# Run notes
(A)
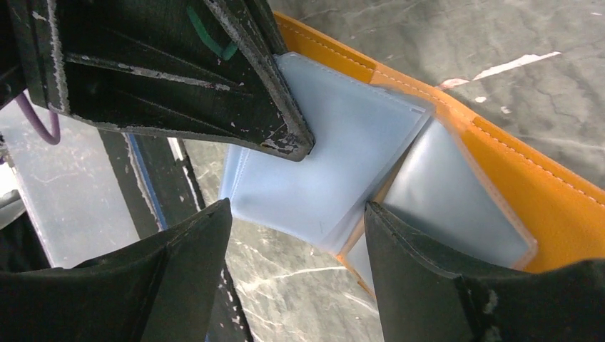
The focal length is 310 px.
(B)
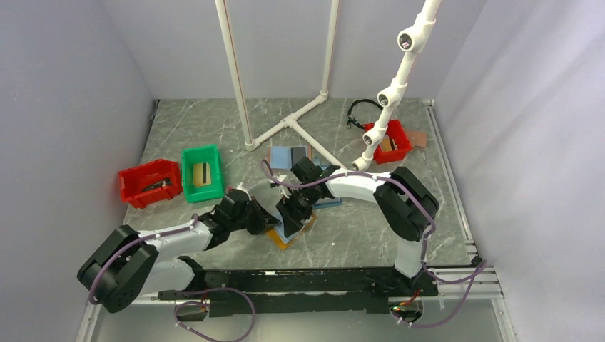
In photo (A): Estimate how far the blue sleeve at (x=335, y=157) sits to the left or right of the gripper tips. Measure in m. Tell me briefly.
Roughly 0.017 meters right for the blue sleeve at (x=335, y=157).
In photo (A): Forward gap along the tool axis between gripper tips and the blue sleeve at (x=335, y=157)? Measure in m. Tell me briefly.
0.007 meters or so.
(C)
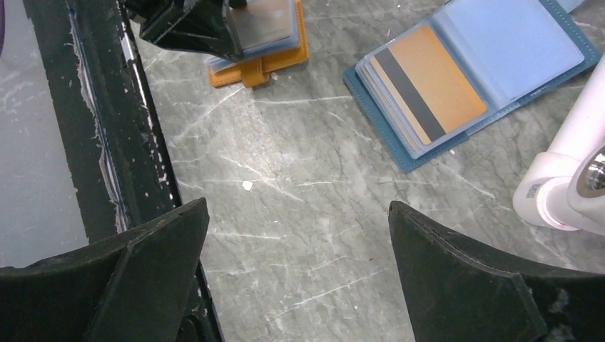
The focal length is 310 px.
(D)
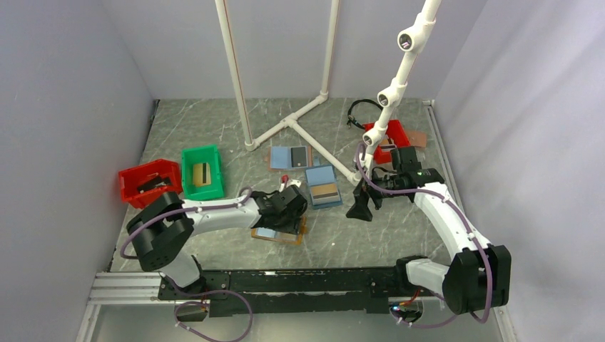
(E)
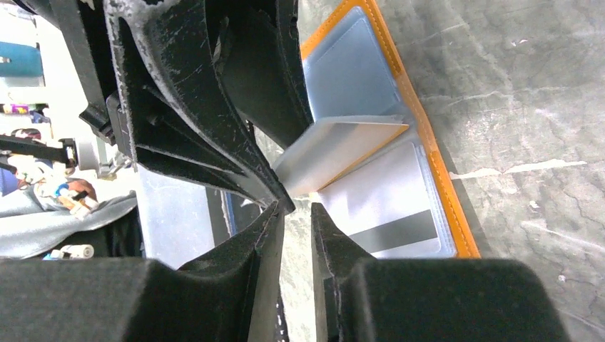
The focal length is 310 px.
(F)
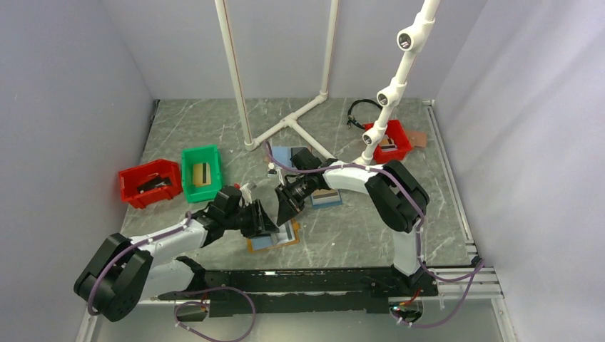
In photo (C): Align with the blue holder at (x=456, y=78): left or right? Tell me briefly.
Right, I think.
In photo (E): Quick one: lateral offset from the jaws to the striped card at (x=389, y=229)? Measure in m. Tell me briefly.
Just about 0.051 meters right.
